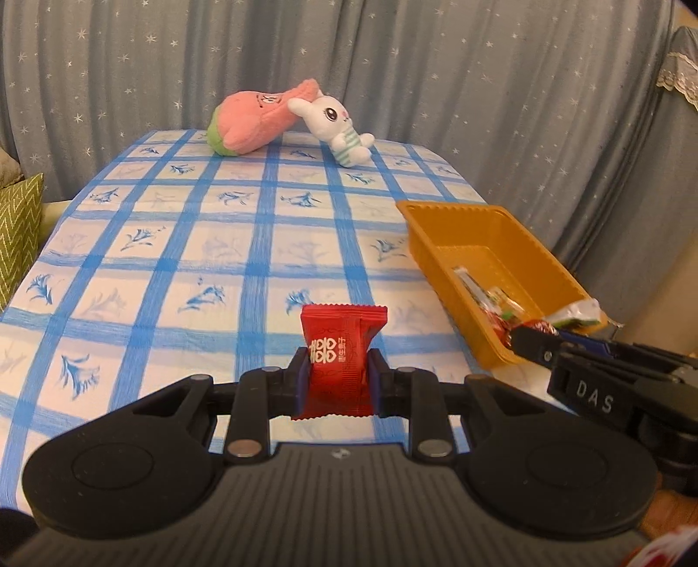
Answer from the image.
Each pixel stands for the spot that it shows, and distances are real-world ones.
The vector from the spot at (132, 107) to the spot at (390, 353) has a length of 0.901 meters.
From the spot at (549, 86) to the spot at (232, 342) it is 1.176 meters.
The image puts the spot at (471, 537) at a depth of 0.036 meters.
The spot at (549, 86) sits 0.788 meters from the camera.
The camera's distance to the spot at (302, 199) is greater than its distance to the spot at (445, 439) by 0.446 meters.
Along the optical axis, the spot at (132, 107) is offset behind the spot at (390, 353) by 0.361 meters.
